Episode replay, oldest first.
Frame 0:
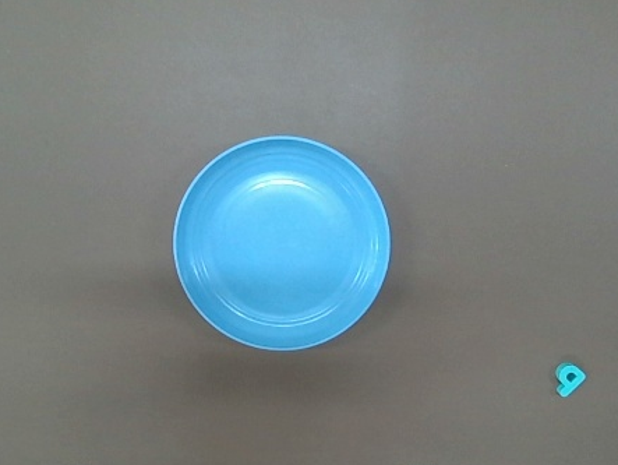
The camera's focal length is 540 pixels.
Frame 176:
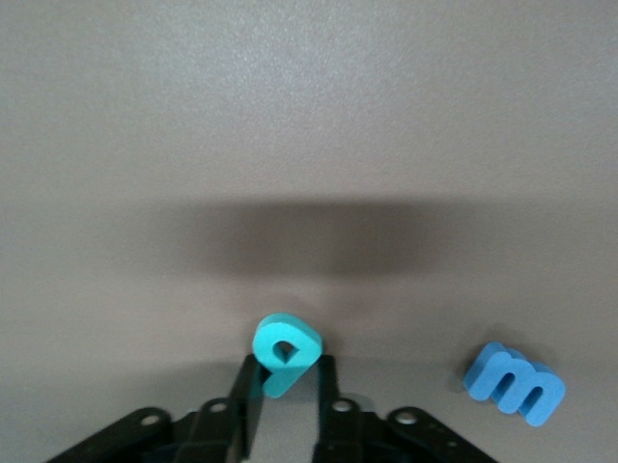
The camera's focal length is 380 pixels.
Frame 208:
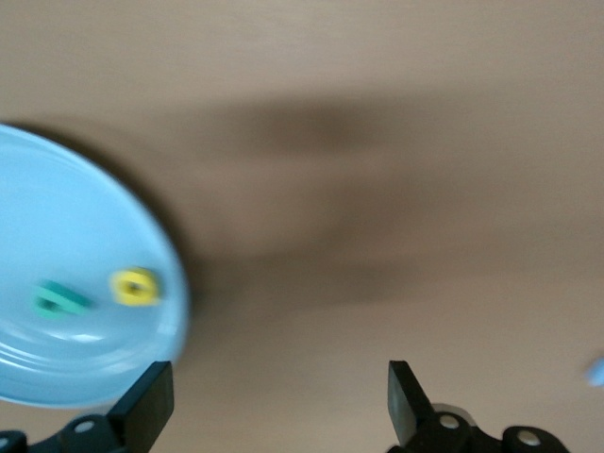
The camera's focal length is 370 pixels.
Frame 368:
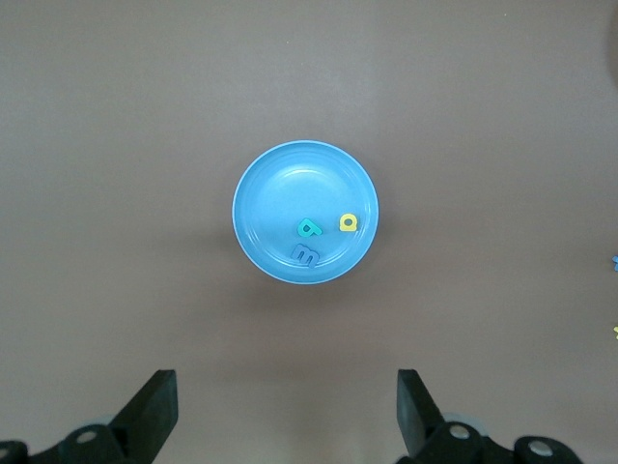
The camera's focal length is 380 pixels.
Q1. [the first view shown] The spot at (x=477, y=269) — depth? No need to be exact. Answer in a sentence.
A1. From where the picture was taken, the spot at (x=477, y=269) is about 530 mm away.

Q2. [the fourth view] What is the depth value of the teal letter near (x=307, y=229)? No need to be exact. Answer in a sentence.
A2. The range from the camera to the teal letter near (x=307, y=229) is 531 mm.

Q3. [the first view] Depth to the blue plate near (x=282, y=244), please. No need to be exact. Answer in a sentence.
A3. From where the picture was taken, the blue plate near (x=282, y=244) is about 515 mm away.

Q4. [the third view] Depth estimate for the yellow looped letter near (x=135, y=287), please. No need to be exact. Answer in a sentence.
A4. The estimated depth of the yellow looped letter near (x=135, y=287) from the camera is 240 mm.

